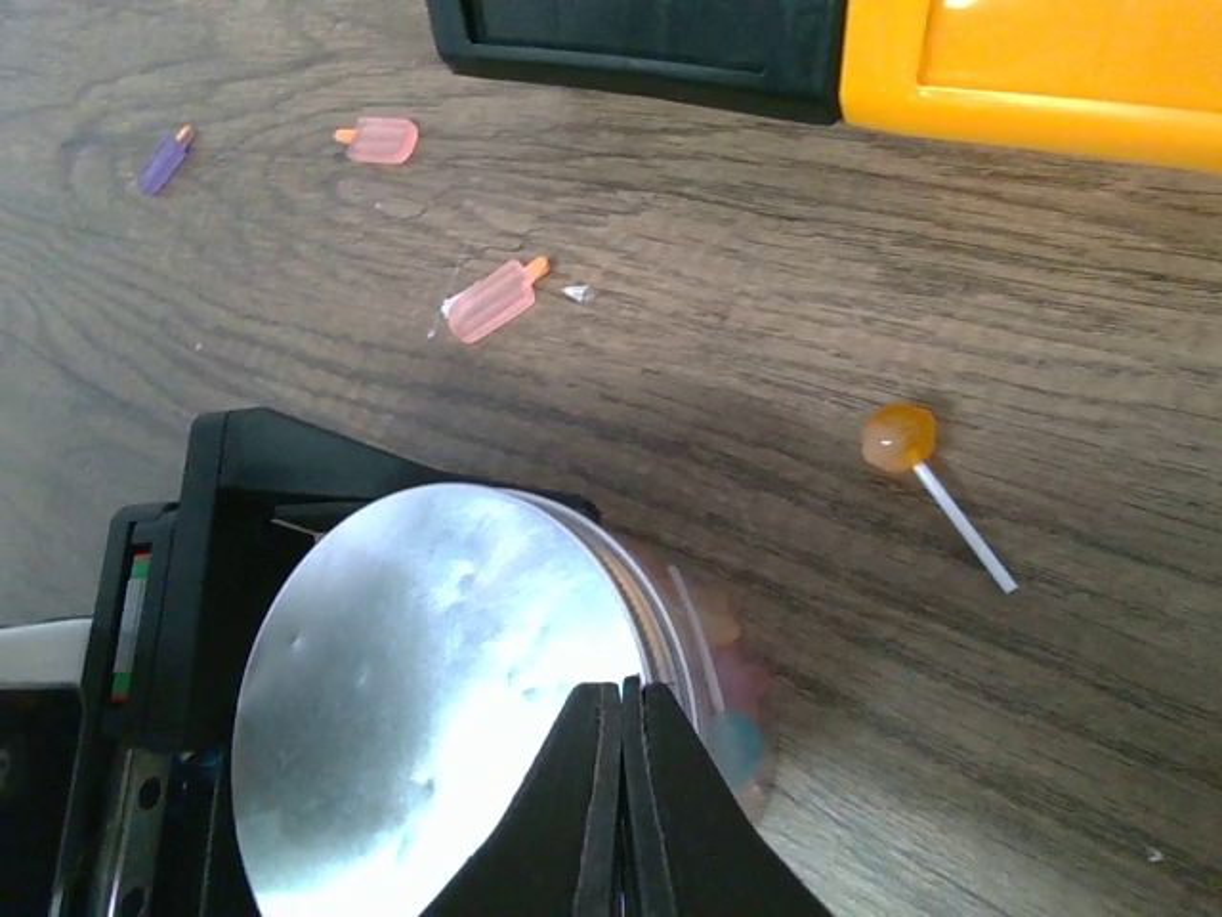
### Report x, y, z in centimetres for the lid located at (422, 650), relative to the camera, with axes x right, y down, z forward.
(-2.9, 3.1, 11.9)

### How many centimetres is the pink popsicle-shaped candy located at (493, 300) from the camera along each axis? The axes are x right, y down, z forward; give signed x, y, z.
(-3.3, -4.6, 21.7)

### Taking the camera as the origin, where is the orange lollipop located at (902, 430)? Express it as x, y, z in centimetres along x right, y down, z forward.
(6.0, -0.6, 15.0)

